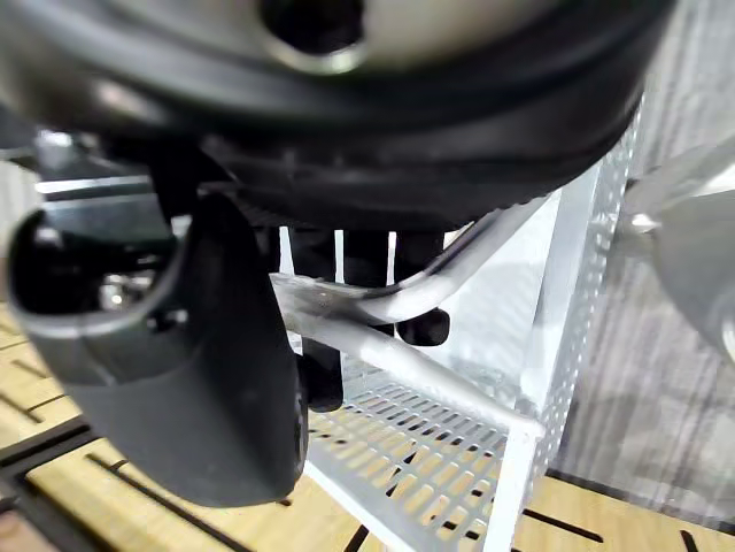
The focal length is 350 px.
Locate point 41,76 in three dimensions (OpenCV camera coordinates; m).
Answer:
(-0.039, -0.024, 0.039)

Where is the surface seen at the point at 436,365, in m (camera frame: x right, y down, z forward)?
(0.016, 0.021, 0.088)

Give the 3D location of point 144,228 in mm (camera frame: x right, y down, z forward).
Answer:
(-32, -7, 48)

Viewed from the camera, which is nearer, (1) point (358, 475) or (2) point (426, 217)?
(2) point (426, 217)

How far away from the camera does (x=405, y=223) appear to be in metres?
0.071

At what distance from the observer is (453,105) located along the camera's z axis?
0.158ft

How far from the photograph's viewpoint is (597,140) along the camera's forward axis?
61 mm

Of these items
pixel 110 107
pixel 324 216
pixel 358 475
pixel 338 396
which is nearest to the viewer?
pixel 110 107

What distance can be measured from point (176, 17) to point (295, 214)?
0.033m

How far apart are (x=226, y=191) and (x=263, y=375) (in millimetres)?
33

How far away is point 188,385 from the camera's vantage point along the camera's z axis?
0.052 meters

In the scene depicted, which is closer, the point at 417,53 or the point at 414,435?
the point at 417,53

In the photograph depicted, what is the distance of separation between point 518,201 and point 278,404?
0.063 m

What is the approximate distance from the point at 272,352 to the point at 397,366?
0.100 feet

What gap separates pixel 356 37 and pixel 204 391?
0.053 m

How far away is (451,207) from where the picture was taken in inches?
2.61

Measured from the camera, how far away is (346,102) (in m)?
0.045

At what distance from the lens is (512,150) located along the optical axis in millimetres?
56

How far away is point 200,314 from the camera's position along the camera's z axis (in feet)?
0.163

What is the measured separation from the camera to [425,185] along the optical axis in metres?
0.059

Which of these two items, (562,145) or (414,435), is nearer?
(562,145)

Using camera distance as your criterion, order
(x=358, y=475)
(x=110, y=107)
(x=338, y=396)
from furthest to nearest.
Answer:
(x=358, y=475) → (x=338, y=396) → (x=110, y=107)

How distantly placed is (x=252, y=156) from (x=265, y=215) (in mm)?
17
